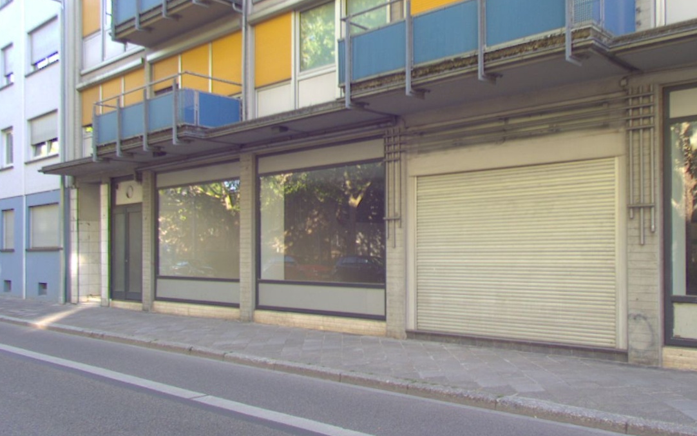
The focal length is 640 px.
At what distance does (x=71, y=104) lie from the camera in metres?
19.1

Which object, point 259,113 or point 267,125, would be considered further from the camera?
point 259,113

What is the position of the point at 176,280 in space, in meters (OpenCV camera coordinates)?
(-4.02, 1.44, 15.25)

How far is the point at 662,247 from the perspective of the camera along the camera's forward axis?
25.0 ft

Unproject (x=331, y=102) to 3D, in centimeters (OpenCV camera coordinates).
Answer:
(-26, -178, 1034)

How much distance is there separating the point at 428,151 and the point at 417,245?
4.77 feet

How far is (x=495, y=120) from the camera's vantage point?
941cm

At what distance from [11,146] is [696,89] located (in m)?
21.4

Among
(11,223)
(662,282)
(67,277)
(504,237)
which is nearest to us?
(662,282)

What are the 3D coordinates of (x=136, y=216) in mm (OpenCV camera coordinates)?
(-5396, -34, 16667)

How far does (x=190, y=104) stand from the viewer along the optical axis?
41.2 feet

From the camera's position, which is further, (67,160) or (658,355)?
(67,160)

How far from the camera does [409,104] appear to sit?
31.7 feet

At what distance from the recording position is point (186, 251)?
1664 cm

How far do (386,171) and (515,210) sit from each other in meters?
3.81

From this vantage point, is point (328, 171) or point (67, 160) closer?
point (328, 171)

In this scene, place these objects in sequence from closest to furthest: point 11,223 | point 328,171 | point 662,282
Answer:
1. point 662,282
2. point 328,171
3. point 11,223

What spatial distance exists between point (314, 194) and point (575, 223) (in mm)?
12141

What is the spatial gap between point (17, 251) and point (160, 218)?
8863 millimetres

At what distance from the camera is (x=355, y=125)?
1124cm

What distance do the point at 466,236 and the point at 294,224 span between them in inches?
402

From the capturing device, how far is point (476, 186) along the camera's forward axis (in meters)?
9.61

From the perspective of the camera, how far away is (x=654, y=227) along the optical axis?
302 inches
